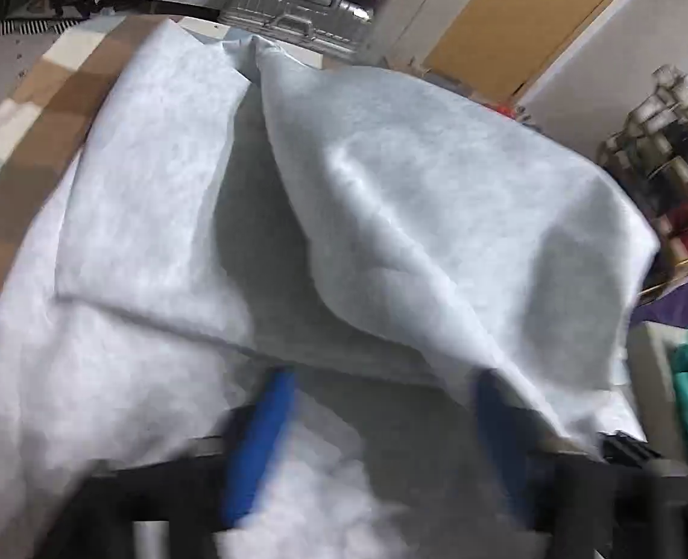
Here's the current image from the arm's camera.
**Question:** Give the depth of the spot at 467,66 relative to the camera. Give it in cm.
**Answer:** I'd estimate 167.8 centimeters.

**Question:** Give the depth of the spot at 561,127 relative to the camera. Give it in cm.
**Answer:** I'd estimate 159.7 centimeters.

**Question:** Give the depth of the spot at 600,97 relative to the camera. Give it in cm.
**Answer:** I'd estimate 136.1 centimeters.

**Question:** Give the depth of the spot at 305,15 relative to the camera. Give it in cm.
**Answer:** I'd estimate 85.5 centimeters.

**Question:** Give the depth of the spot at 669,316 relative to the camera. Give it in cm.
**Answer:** I'd estimate 89.1 centimeters.

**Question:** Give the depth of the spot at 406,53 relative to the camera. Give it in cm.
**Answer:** I'd estimate 116.5 centimeters.

